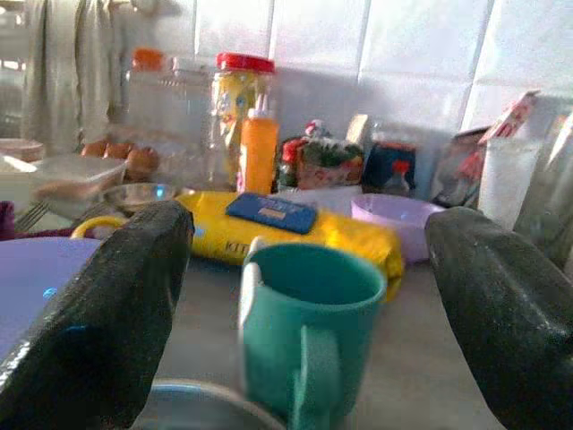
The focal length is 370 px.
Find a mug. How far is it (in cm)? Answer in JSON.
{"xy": [305, 345], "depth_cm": 16.9}
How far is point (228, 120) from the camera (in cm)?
65.2
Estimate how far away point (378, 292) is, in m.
0.208
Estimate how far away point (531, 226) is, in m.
0.501
